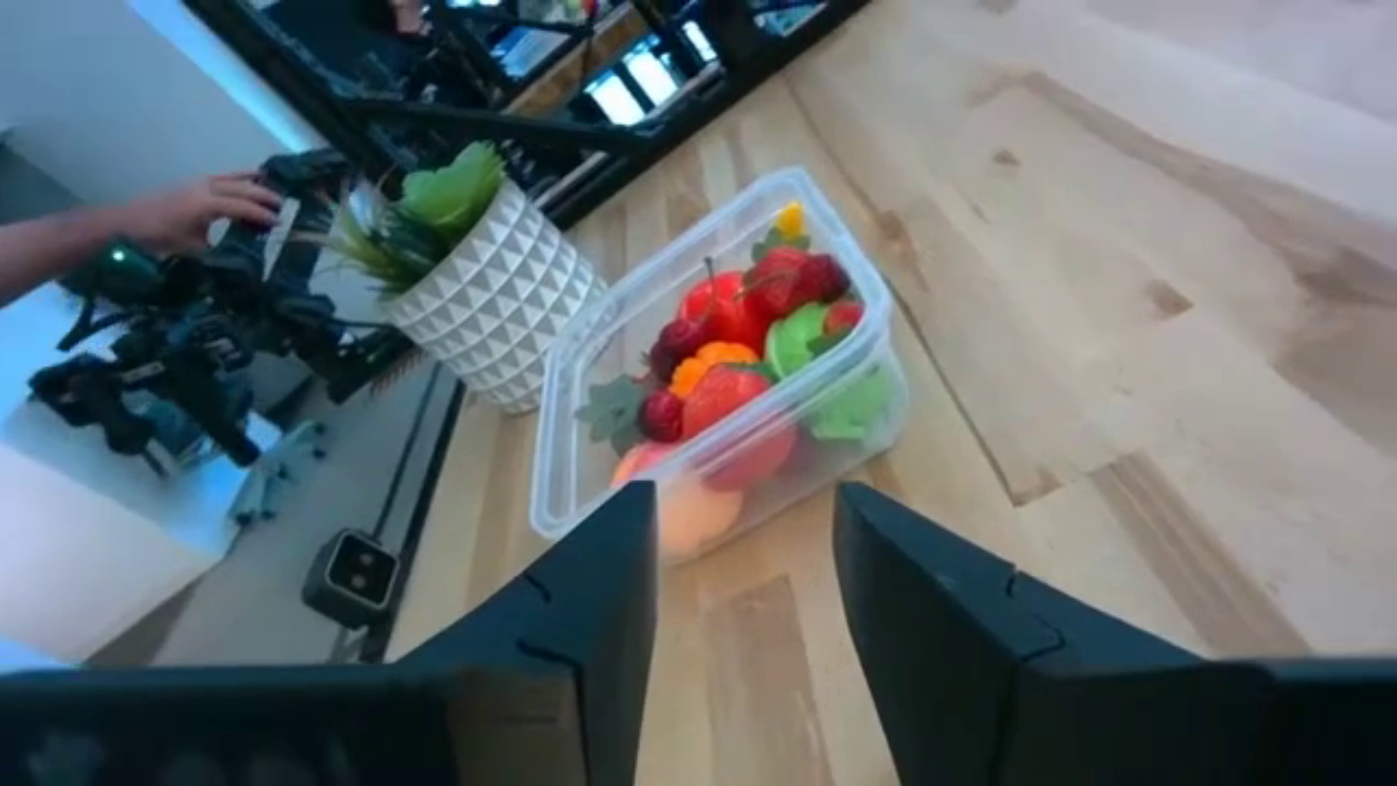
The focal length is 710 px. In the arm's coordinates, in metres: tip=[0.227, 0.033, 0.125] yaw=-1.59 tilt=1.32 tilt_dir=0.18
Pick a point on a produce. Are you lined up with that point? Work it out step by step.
Produce: at (734, 383)
Going straight down, the gripper lands: below the image
Error right in the image ≈ -0.049 m
Error up in the image ≈ 0.139 m
Image right, in the arm's axes = (cos(yaw), sin(yaw)) = (cos(-1.59), sin(-1.59)) = (-0.019, -1.000)
Image up, in the arm's axes = (-sin(yaw), cos(yaw)) = (1.000, -0.019)
Move = error right × image right + error up × image up = -0.049 × (-0.019, -1.000) + 0.139 × (1.000, -0.019) = (0.140, 0.046) m
Goal = tip + move = (0.227, 0.033) + (0.140, 0.046) = (0.367, 0.079) m
Length of the move = √(0.140² + 0.046²) = 0.147 m
Lined up (within 0.02 m)? 0.147 ≥ 0.02, so no
